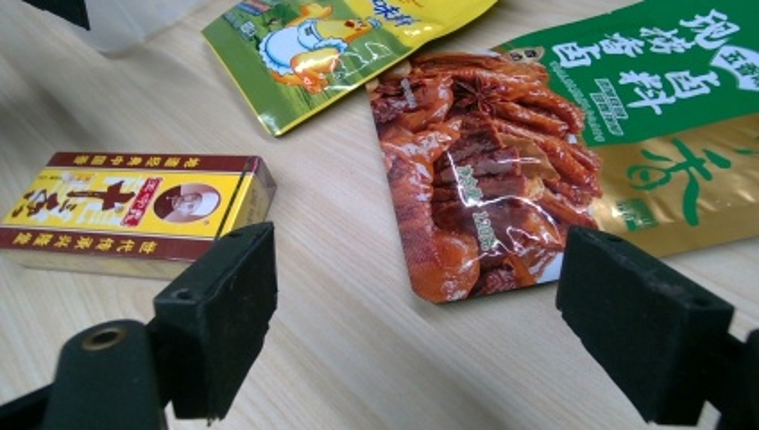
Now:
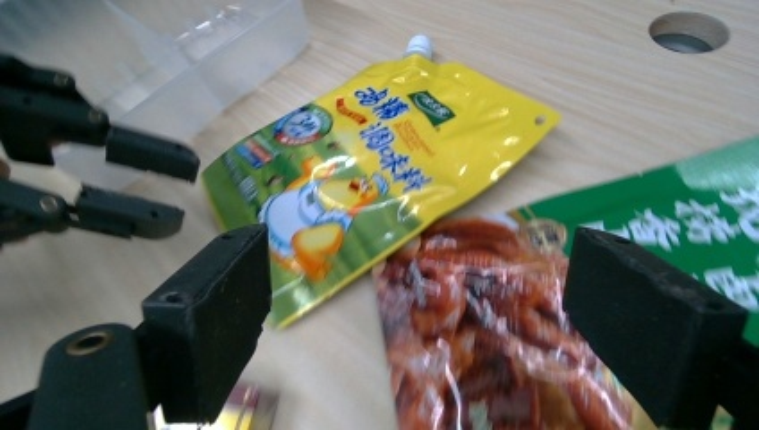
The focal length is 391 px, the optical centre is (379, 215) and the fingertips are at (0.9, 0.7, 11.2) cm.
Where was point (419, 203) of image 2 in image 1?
[410, 35]
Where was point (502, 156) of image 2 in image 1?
[480, 4]
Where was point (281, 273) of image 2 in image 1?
[280, 89]
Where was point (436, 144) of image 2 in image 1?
[425, 1]
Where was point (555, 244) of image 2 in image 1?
[534, 58]
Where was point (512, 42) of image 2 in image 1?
out of view
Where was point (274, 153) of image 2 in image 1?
[273, 4]
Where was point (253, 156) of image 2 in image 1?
[252, 8]
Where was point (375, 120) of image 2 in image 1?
out of view
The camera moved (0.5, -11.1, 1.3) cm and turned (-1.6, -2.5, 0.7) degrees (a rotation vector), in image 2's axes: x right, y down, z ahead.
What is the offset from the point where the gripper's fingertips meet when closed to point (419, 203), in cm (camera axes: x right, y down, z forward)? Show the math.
In image 1: (410, 35)
Lens distortion: small
Corrected for the turn = (410, 35) rotated by (1.6, 2.5, -0.7) degrees = (425, 20)
Disparity in y = 20 - 203 = -183 px
Pixels from centre = 20 - 215 = -195 px
Depth = (focal length * move down - pixels from centre * move ahead) / disparity = (391 * (-11.1) - (-195) * 1.3) / (-183) = (-4340.1 - (-253.5)) / (-183) = -4086.6 / (-183) = 22.3 cm
Right of the camera = (x - centre x) * depth / focal length = (419 - 379) * 22.3 / 391 = 2.3 cm
Down from the camera = (y - centre y) * depth / focal length = (203 - 215) * 22.3 / 391 = -0.7 cm
Offset = (right, down, depth) - fingertips = (2.3, -0.7, 22.3) - (0.9, 0.7, 11.2) = (1.4, -1.4, 11.1) cm
Between the fingers? no
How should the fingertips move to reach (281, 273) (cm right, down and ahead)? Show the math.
In image 1: (280, 89)
Lens distortion: small
Corrected for the turn = (280, 89) rotated by (1.6, 2.5, -0.7) degrees = (296, 79)
Disparity in y = 79 - 273 = -194 px
Pixels from centre = 79 - 215 = -136 px
Depth = (focal length * move down - pixels from centre * move ahead) / disparity = (391 * (-11.1) - (-136) * 1.3) / (-194) = (-4340.1 - (-176.8)) / (-194) = -4163.3 / (-194) = 21.5 cm
Right of the camera = (x - centre x) * depth / focal length = (281 - 379) * 21.5 / 391 = -5.4 cm
Down from the camera = (y - centre y) * depth / focal length = (273 - 215) * 21.5 / 391 = 3.2 cm
Offset = (right, down, depth) - fingertips = (-5.4, 3.2, 21.5) - (0.9, 0.7, 11.2) = (-6.3, 2.5, 10.3) cm
Between the fingers? no
